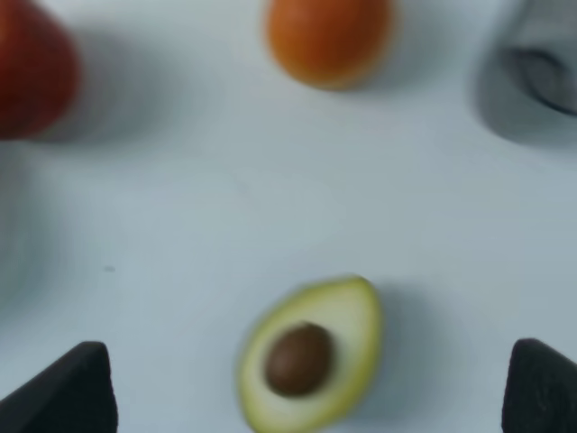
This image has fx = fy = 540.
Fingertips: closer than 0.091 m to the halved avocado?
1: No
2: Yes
1: No
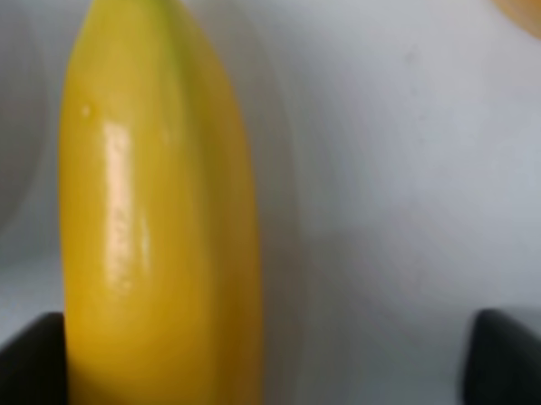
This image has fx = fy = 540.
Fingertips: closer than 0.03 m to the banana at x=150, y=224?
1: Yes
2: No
2: No
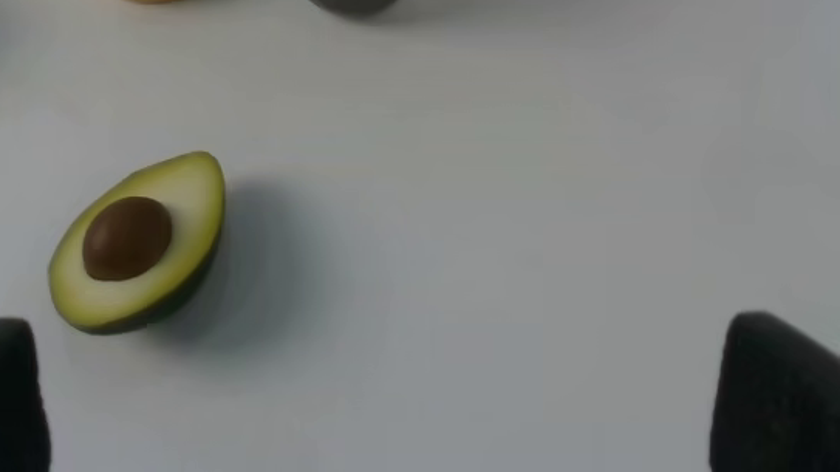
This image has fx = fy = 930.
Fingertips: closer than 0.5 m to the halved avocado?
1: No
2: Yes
2: Yes
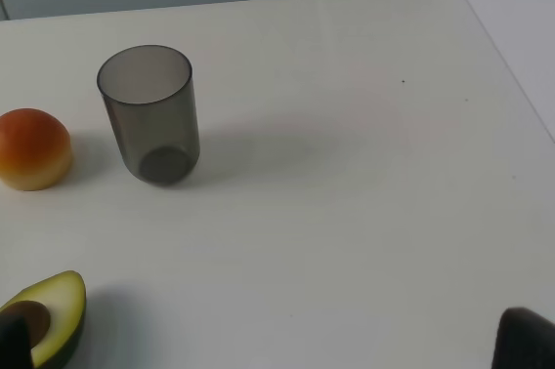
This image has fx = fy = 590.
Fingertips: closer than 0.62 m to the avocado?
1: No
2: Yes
2: Yes
